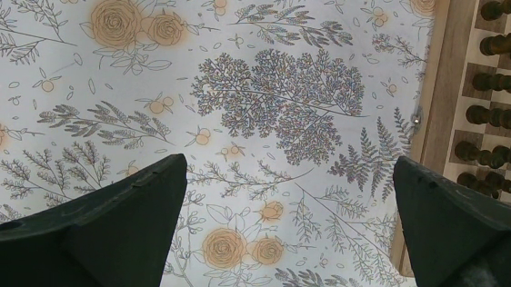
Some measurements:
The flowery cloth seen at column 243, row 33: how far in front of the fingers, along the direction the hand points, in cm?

It's 17.5 cm.

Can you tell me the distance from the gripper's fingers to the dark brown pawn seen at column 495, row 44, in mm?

About 242 mm from the dark brown pawn seen at column 495, row 44.

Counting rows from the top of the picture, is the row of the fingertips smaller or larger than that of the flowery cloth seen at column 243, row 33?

The row number is larger for the fingertips.

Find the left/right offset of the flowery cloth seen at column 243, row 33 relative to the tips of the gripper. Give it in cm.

Best guess: 4.2 cm left.

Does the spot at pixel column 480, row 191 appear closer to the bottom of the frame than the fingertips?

Yes.

